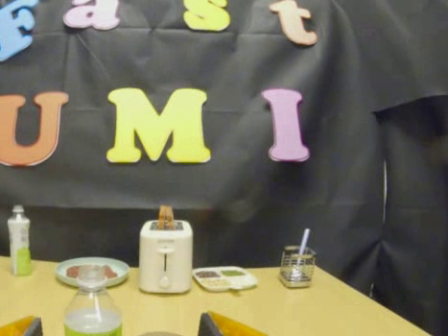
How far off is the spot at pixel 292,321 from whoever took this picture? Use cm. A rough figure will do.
51 cm

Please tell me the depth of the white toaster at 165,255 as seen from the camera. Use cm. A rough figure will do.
64 cm

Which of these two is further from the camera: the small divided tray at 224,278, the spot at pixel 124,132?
The spot at pixel 124,132

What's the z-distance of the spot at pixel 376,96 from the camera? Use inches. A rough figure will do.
45 in

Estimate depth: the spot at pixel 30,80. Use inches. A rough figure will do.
36 in

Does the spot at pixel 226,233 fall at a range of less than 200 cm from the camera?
Yes

